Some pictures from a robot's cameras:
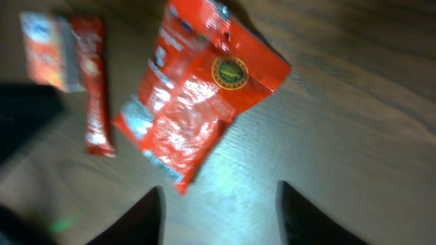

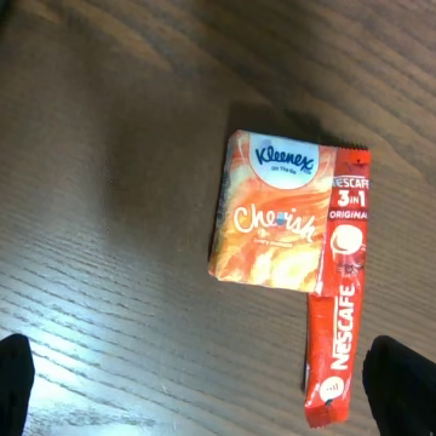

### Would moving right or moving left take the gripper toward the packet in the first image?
Left.

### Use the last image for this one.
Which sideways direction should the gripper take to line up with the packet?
Right.

